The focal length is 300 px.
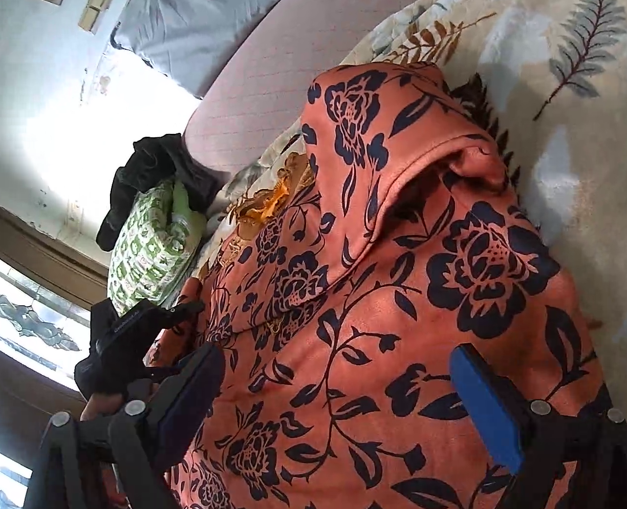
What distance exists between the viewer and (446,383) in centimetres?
11.2

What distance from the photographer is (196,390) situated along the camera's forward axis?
0.084m

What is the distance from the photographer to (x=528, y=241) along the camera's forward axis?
0.348 feet

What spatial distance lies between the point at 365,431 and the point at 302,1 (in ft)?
1.886

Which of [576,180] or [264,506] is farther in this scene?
[264,506]

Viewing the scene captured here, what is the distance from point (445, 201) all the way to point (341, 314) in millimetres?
94

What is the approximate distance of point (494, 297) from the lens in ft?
0.380

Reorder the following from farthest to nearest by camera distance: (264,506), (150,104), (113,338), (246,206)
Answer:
1. (150,104)
2. (246,206)
3. (113,338)
4. (264,506)

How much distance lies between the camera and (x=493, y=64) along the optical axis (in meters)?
0.174

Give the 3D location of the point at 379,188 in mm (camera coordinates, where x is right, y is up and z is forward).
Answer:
(35, 35, 154)

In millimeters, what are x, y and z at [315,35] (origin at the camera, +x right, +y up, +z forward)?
(-4, 350, 389)

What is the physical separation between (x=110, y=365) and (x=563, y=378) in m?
0.341

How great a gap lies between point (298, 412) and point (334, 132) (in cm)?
19.9

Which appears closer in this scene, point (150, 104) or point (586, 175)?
point (586, 175)

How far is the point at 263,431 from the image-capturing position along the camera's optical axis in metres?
0.195

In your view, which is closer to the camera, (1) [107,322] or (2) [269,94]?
(1) [107,322]

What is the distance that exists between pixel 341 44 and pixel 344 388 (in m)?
0.462

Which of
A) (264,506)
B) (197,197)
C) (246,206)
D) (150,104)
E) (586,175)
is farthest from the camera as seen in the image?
(150,104)

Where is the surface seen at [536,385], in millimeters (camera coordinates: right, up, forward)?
(84, -50, 83)

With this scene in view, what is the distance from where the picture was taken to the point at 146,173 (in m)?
0.629

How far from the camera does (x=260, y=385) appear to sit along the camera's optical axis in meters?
0.209

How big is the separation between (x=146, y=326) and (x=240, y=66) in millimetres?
471

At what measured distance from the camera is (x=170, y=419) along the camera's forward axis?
6.7 cm
